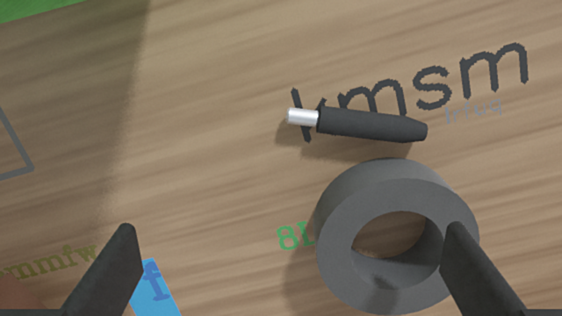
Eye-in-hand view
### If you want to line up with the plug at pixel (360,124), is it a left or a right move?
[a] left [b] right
b

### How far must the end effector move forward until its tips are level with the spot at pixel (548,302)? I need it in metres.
0.032 m.

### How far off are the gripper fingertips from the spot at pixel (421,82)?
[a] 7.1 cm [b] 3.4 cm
a

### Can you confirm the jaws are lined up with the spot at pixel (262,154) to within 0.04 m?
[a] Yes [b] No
a

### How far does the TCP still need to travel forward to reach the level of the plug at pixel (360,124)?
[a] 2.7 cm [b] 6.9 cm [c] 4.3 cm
a

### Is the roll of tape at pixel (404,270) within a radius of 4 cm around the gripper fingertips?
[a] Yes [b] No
b

